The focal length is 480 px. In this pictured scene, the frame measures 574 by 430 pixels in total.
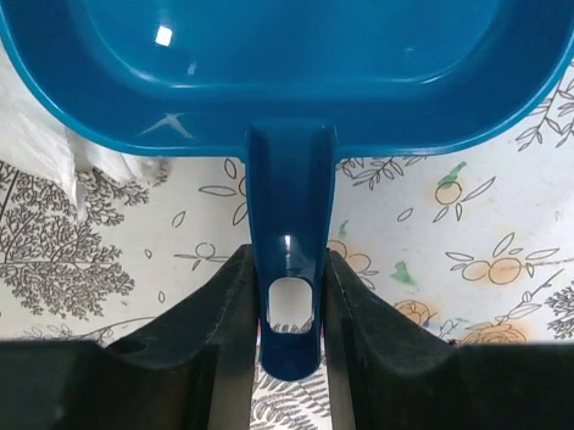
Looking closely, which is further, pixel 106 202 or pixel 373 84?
pixel 106 202

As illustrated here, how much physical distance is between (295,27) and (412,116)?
36mm

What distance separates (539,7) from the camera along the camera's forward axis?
0.334 feet

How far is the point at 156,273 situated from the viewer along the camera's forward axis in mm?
167

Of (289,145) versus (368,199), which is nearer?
(289,145)

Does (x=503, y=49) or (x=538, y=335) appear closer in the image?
(x=503, y=49)

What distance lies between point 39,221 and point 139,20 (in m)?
0.08

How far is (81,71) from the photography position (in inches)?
4.33

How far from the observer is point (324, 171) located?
117 millimetres

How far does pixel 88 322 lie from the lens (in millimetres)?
184

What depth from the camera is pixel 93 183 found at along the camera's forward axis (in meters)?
0.14

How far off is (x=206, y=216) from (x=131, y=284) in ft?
0.14

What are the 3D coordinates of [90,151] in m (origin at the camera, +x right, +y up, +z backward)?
(-0.052, 0.017, -0.126)

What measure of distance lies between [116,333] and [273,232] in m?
0.10

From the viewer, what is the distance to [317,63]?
11.9cm

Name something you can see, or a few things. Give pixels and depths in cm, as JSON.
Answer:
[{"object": "dustpan", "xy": [280, 14], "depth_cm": 11.2}]

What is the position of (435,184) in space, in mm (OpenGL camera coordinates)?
(44, 9, -141)

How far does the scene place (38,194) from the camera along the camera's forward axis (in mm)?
147
